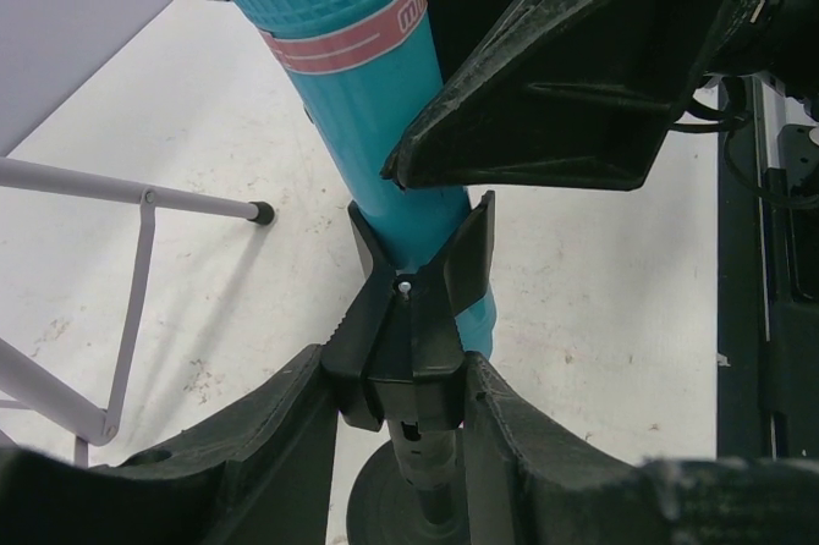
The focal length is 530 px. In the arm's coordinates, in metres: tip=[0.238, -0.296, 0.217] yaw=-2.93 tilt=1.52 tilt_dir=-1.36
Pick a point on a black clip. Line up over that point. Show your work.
Black clip: at (419, 307)
Going straight down, the gripper lands at: (398, 359)
Offset right in the image ≈ 0.007 m
Offset up in the image ≈ 0.006 m
Image right, in the arm's axes = (cos(yaw), sin(yaw)) = (cos(-2.93), sin(-2.93)) = (-0.978, -0.210)
Image up, in the arm's axes = (-sin(yaw), cos(yaw)) = (0.210, -0.978)
Move = offset right · image right + offset up · image up = 0.007 · (-0.978, -0.210) + 0.006 · (0.210, -0.978) = (-0.006, -0.007) m
New position = tip + move = (0.238, -0.296) + (-0.006, -0.007) = (0.232, -0.303) m
Distance to move = √((-0.006)² + (-0.007)²) = 0.009 m
Lined up already (within 0.02 m)? 0.009 < 0.02, so yes
